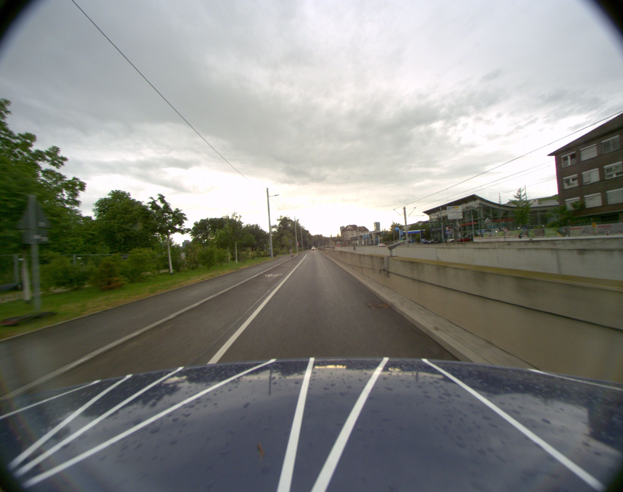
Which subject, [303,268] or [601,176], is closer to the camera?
[303,268]

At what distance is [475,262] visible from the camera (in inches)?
627

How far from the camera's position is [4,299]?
10079mm

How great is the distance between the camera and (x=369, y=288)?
780cm

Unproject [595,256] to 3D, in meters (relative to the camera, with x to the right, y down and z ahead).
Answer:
(11.69, 0.32, 9.04)

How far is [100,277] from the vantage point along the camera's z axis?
890 centimetres

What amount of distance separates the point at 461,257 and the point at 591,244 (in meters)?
9.58

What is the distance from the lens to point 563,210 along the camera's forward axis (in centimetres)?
3646

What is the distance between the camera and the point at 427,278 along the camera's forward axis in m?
4.35

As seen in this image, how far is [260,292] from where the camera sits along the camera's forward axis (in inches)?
336

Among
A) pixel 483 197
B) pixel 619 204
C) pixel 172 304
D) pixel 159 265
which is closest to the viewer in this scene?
pixel 172 304

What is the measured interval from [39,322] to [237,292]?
4.91m

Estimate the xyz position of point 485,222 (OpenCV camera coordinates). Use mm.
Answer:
(44767, -6590, 56553)

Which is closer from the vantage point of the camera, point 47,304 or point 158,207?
point 47,304

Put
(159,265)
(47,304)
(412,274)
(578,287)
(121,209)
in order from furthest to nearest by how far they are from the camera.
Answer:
1. (121,209)
2. (159,265)
3. (578,287)
4. (47,304)
5. (412,274)

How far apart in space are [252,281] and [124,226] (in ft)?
141

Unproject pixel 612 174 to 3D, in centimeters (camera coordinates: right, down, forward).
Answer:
(4412, -1089, 3221)

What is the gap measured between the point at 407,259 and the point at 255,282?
2224cm

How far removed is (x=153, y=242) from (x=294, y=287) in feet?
154

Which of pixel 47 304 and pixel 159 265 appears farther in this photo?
pixel 159 265

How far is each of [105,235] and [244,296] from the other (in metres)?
48.7

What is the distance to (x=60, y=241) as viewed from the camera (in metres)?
7.06

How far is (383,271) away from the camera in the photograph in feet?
23.7
